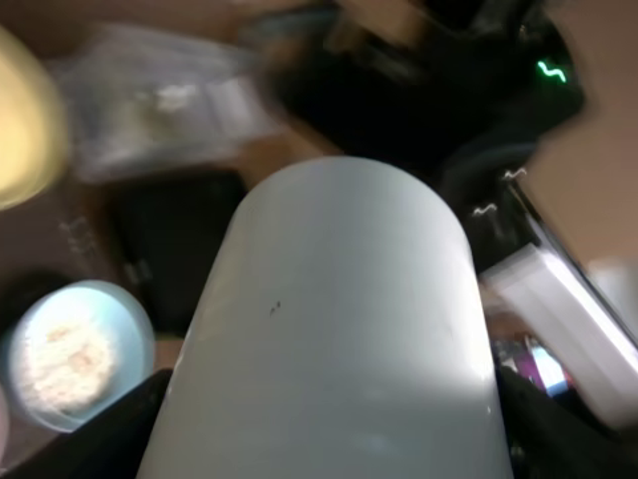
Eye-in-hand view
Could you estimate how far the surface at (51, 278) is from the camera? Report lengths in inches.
16 inches.

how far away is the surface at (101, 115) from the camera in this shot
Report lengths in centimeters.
51 centimeters.

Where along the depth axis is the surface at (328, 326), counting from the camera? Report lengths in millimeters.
71 millimeters.

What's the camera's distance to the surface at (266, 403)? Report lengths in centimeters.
6 centimeters.

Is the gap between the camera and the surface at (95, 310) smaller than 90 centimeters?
Yes.

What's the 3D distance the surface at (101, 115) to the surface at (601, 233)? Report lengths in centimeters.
87 centimeters.

